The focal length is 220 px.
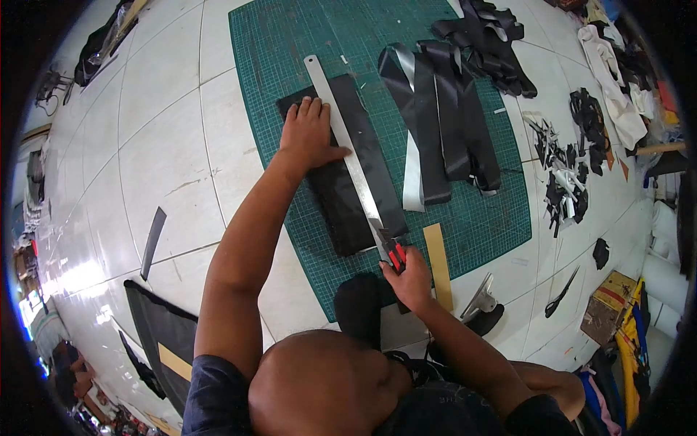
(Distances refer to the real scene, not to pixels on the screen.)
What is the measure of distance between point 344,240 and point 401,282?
13.7cm

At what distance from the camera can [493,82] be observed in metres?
0.399

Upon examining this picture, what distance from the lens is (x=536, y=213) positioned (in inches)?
18.71

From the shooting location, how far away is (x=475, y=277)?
0.494 meters

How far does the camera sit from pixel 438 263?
476 mm

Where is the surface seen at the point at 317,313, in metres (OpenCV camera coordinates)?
(-0.085, 0.209, 0.489)

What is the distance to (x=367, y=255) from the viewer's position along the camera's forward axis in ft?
1.540

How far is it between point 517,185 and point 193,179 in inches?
31.80

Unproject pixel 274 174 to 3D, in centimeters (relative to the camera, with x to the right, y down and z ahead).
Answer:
(-10.9, -6.8, 28.9)

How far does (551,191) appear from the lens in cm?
46.6

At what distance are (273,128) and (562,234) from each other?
89.1 centimetres

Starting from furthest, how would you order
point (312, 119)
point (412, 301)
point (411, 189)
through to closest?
point (411, 189)
point (412, 301)
point (312, 119)

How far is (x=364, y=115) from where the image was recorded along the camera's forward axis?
1.358ft

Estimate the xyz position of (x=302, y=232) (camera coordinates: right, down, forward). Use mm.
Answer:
(-106, 19, 456)

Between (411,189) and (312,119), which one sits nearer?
(312,119)

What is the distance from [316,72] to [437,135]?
289mm

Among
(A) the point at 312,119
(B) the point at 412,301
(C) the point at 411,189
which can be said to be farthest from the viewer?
(C) the point at 411,189

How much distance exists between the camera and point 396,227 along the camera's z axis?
45.5cm

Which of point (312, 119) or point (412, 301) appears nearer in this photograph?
point (312, 119)

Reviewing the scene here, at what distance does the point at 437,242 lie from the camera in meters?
0.465

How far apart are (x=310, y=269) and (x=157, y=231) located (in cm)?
45.8

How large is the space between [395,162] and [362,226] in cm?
14.8
